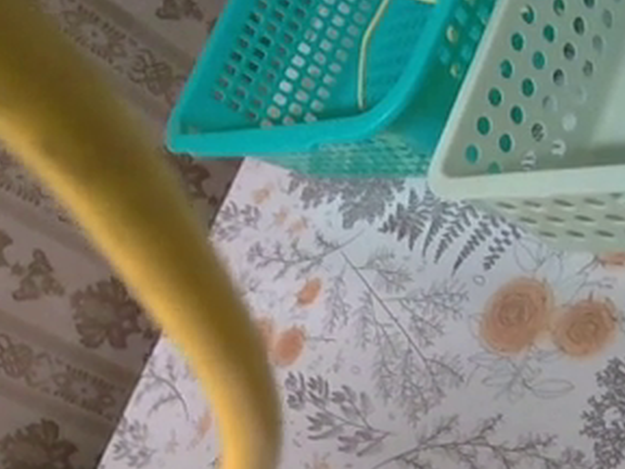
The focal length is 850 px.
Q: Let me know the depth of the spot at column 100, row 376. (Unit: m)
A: I'd say 0.756 m.
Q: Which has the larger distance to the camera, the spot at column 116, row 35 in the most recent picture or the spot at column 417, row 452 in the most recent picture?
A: Probably the spot at column 116, row 35 in the most recent picture.
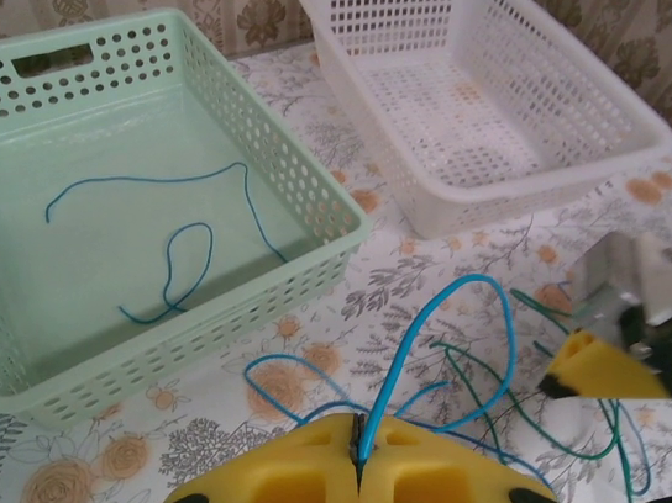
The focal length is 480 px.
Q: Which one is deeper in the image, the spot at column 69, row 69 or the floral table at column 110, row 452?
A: I'd go with the spot at column 69, row 69.
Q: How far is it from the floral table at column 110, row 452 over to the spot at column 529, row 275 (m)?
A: Estimated: 0.369 m.
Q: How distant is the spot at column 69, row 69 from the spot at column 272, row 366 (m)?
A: Roughly 0.348 m.
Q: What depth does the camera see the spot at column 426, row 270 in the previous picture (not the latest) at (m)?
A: Depth: 0.483 m.
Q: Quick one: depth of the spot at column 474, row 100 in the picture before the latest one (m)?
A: It's about 0.389 m away.
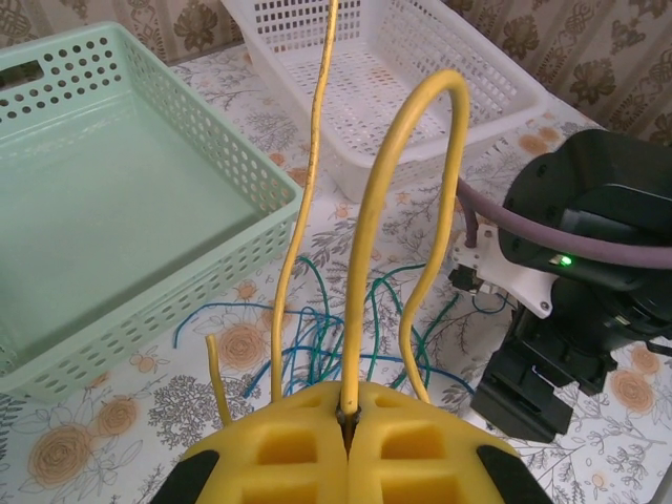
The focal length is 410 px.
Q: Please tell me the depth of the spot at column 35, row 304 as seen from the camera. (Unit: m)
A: I'd say 0.348 m.
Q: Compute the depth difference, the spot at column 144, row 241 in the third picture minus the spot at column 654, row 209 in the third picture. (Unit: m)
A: 0.230 m more distance.
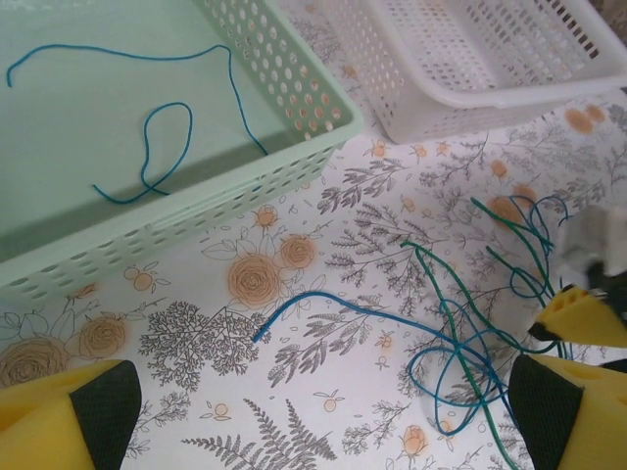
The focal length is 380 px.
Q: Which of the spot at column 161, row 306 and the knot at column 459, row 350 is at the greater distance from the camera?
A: The knot at column 459, row 350, I'd say.
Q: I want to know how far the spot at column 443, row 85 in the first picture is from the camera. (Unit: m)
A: The camera is 0.408 m from the spot at column 443, row 85 in the first picture.
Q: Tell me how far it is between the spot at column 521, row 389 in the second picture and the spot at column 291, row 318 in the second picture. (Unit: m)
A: About 0.192 m.
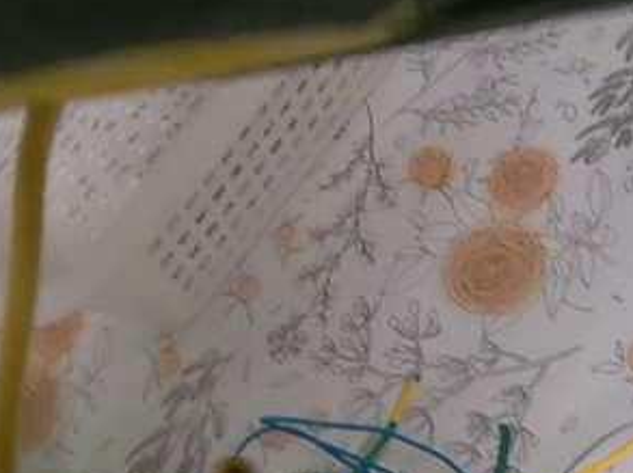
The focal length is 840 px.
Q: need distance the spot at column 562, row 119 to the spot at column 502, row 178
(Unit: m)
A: The distance is about 0.034 m.
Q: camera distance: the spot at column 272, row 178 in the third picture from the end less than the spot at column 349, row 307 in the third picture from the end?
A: No.
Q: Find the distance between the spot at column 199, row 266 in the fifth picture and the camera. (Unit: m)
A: Estimated at 0.334 m.
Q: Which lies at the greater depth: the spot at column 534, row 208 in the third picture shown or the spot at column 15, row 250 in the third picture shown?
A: The spot at column 15, row 250 in the third picture shown is further away.
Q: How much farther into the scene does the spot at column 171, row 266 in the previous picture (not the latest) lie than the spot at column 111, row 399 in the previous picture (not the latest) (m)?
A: Roughly 0.192 m farther from the camera.
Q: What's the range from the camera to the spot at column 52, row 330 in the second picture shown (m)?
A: Close to 0.358 m.
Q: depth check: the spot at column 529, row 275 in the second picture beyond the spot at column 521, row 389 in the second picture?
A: Yes.
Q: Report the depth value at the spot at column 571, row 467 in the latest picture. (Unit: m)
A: Estimated at 0.284 m.
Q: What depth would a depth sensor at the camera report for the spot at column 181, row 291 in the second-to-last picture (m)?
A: About 0.270 m.
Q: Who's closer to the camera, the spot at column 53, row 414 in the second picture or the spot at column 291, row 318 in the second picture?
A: The spot at column 53, row 414 in the second picture, it seems.
